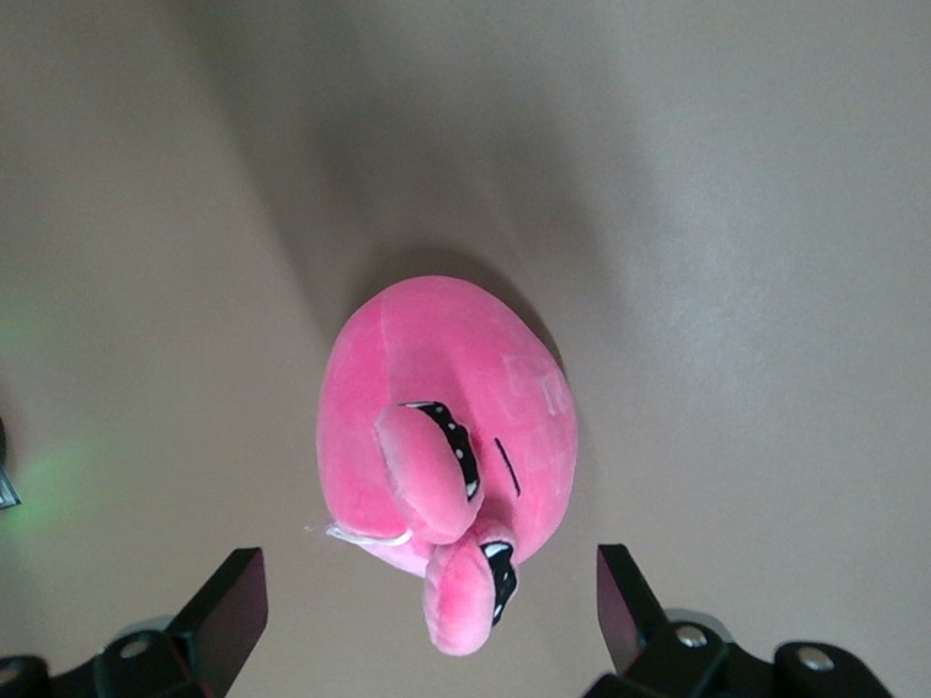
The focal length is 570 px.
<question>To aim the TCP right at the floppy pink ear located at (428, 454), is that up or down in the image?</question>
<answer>up</answer>
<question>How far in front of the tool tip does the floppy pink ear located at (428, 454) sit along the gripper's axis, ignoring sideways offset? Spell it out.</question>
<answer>two inches</answer>
